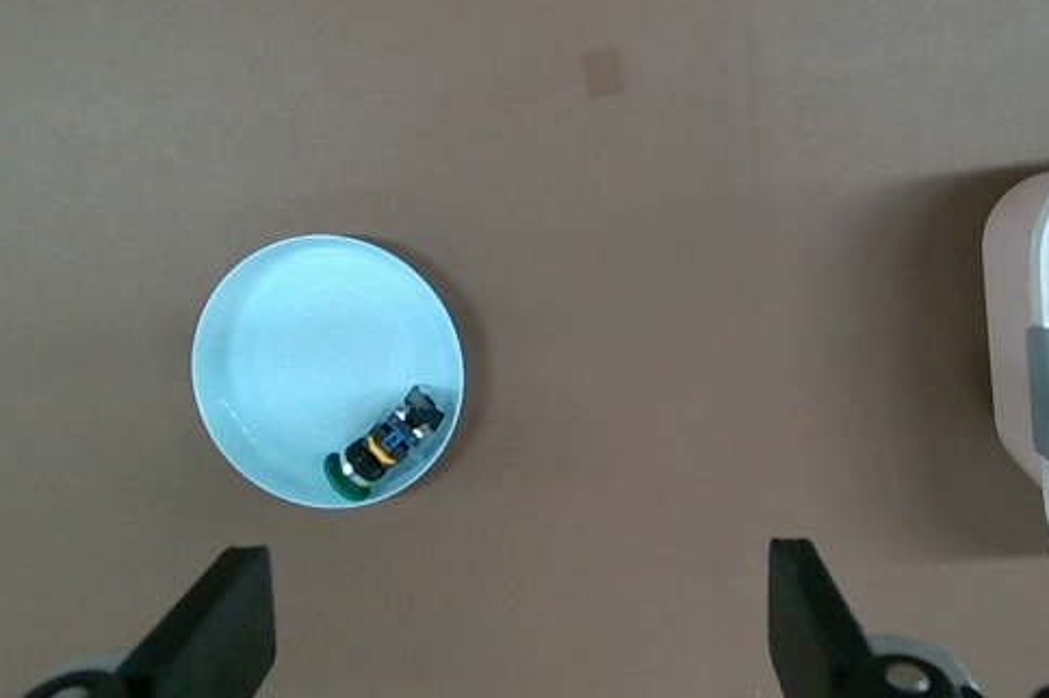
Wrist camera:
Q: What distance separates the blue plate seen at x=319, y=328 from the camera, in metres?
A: 0.570
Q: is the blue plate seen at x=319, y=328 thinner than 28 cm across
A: Yes
